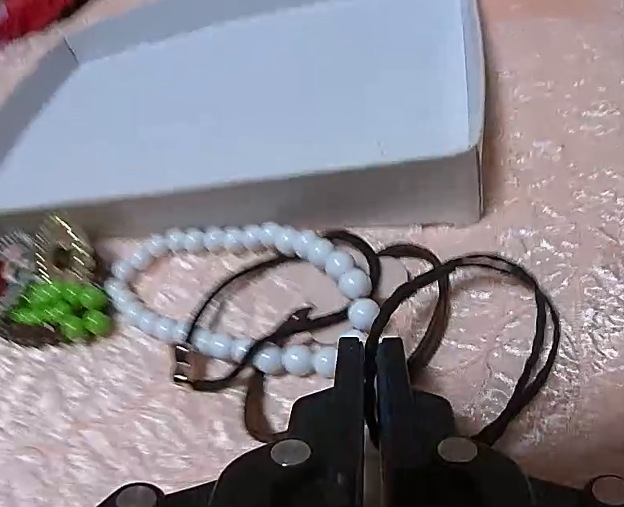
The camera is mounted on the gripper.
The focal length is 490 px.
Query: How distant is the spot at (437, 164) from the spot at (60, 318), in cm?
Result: 15.5 cm
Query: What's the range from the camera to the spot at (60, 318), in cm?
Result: 18.2 cm
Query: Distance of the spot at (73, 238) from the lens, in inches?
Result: 7.7 in
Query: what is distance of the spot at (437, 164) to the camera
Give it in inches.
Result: 5.8 in
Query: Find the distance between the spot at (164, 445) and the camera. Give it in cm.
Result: 14.9 cm
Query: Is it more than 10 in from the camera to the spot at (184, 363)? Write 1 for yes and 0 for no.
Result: 0
